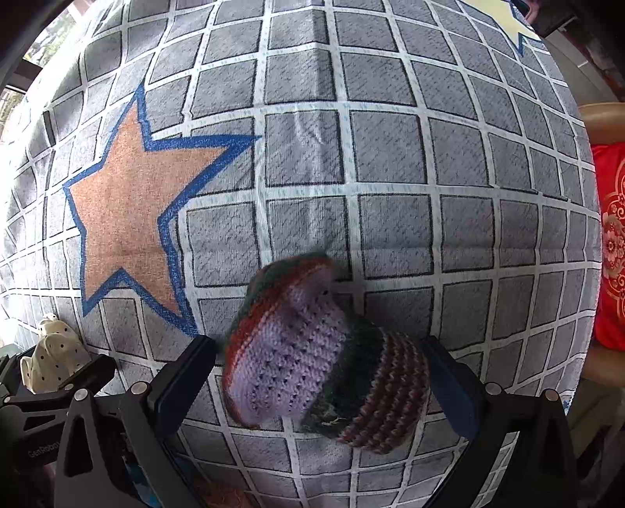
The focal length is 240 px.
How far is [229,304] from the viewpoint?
0.295 feet

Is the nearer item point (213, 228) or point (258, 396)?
point (258, 396)

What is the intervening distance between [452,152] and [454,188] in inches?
0.63

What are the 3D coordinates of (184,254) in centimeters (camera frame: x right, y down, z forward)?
(-5.3, -0.5, 8.8)

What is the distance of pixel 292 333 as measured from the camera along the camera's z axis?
68 mm

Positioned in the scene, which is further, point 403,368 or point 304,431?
point 304,431

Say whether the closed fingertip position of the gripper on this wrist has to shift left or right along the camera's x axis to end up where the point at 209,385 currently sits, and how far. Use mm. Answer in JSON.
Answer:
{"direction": "left", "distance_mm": 51}

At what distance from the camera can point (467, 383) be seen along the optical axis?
62 mm

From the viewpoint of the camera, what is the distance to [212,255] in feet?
0.29

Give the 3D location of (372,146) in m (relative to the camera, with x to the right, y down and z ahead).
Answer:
(0.022, -0.046, 0.081)

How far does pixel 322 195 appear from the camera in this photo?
0.08 meters

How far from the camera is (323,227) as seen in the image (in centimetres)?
8.6

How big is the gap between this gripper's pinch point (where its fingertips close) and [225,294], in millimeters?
60

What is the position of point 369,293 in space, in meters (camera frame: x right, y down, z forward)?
(0.020, 0.010, 0.088)

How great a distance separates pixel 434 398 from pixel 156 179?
0.538 ft

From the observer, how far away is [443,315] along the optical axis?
8.9 centimetres

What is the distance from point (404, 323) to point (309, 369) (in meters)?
0.04

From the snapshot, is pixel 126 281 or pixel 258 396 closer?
pixel 258 396

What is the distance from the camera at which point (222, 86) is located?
7.9cm

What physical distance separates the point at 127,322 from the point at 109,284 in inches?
0.88

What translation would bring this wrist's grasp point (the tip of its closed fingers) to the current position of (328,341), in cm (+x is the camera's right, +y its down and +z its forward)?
(0.3, -1.4, -5.9)

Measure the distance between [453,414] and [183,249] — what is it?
0.12m

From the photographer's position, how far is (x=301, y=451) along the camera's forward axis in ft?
0.32

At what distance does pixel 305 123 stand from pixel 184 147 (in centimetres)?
5.2

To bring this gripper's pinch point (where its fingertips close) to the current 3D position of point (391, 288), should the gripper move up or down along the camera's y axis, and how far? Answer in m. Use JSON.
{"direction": "up", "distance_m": 0.028}
